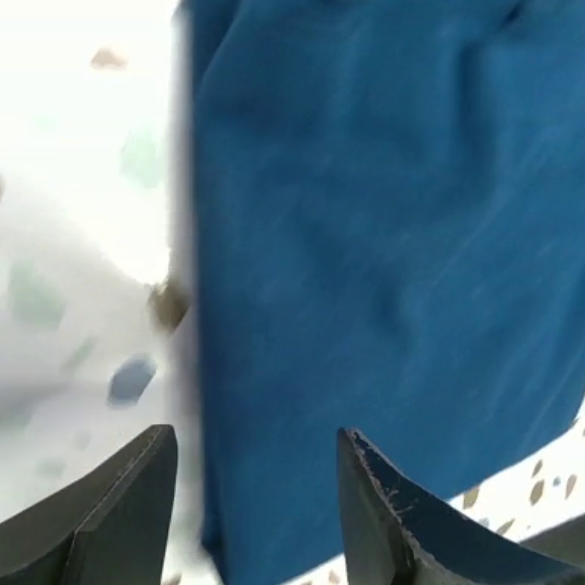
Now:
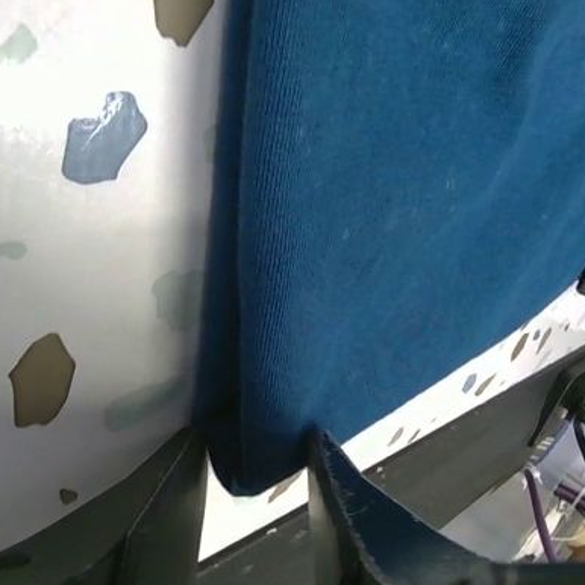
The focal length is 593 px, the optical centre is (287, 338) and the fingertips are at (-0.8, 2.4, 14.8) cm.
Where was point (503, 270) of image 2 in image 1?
[443, 433]
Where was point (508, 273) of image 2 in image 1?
[448, 435]
